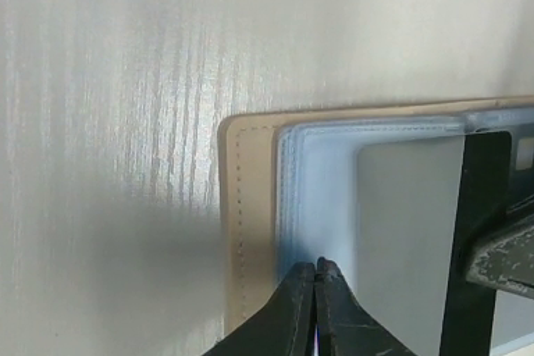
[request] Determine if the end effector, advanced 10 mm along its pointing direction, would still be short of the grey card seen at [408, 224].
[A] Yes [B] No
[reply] A
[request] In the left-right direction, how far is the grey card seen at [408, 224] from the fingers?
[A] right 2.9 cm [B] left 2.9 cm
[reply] A
